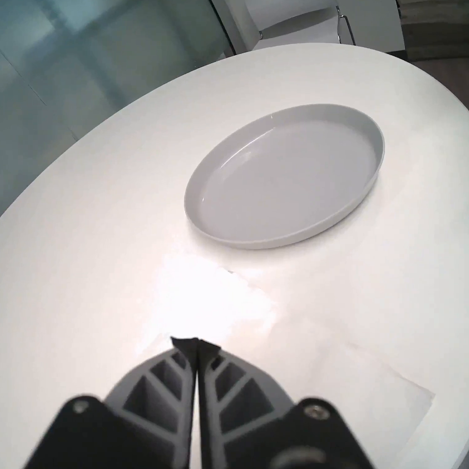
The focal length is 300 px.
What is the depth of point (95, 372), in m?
0.248
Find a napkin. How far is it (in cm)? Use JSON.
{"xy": [353, 391], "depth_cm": 15.3}
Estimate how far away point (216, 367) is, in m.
0.107
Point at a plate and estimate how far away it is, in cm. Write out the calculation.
Pixel: (281, 175)
Endpoints: (196, 227), (378, 126)
Size in the image = sqrt((378 - 196)^2 + (227 - 126)^2) = 208 px
Physical size ≈ 18.0 cm
Distance from the camera = focal length * physical size / size in the image = 300 * 18.0 / 208 = 26.0 cm
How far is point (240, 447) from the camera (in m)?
0.064
